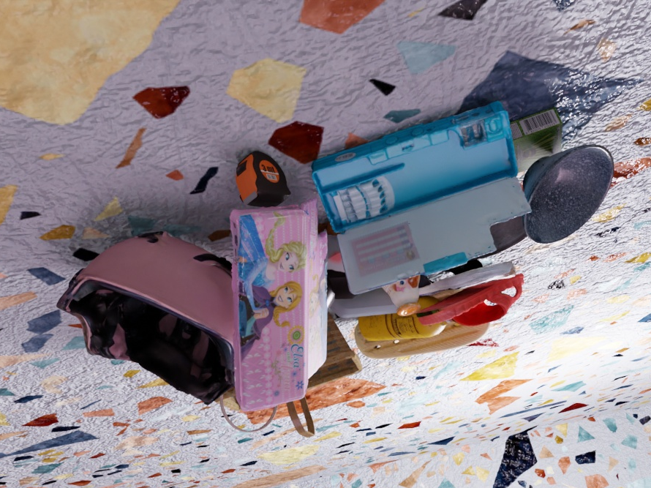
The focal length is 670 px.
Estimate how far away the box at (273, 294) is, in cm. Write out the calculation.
Endpoints: (277, 206), (283, 404)
Actual size: about 22.4 cm
Size in the image = sqrt((283 - 277)^2 + (404 - 206)^2) = 198 px
Depth = focal length * actual size / size in the image = 670 * 22.4 / 198 = 75.8 cm
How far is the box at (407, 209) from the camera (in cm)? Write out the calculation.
Endpoints: (329, 223), (517, 166)
Actual size: about 22.7 cm
Size in the image = sqrt((517 - 329)^2 + (223 - 166)^2) = 196 px
Depth = focal length * actual size / size in the image = 670 * 22.7 / 196 = 77.6 cm
